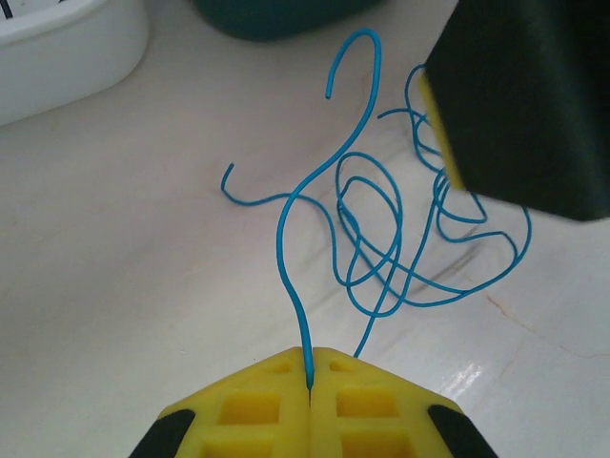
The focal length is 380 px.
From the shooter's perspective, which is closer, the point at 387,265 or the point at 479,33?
the point at 479,33

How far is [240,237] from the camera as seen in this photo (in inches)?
7.39

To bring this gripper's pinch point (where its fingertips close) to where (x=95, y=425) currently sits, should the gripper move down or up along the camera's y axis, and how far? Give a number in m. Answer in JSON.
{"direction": "down", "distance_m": 0.049}

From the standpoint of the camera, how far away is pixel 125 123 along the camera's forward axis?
0.631ft

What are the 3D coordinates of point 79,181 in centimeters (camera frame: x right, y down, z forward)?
(-11.1, -2.3, 18.2)

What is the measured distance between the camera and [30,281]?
16.8cm

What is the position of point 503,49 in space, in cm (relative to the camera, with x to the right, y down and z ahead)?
(4.1, -3.7, 7.6)

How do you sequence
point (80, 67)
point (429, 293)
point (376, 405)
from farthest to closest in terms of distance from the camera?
1. point (429, 293)
2. point (80, 67)
3. point (376, 405)

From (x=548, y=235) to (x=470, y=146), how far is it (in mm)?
158

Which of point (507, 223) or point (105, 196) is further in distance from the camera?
point (507, 223)

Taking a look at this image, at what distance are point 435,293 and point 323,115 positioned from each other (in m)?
0.11

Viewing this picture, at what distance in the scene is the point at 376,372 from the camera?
0.08 metres

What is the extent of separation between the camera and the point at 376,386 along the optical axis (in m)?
0.07

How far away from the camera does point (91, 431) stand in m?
0.16

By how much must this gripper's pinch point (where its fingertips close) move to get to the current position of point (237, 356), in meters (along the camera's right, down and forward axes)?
(-0.033, 0.025, 0.080)

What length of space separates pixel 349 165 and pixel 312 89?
50 mm

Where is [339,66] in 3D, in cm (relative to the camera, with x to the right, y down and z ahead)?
(2.0, -9.6, 22.1)

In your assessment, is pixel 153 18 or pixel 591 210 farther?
pixel 153 18

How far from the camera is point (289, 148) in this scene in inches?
8.00

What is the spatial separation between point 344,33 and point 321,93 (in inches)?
1.80

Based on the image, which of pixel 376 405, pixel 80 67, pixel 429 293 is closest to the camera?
pixel 376 405

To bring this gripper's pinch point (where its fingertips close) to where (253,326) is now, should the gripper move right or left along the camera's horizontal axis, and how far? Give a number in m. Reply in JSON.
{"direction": "left", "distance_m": 0.027}

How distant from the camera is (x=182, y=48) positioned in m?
0.21

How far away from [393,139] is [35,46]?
0.558 feet

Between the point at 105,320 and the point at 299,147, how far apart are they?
12.8 centimetres

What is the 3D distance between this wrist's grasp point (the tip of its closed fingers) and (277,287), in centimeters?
9.2

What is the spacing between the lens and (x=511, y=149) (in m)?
0.08
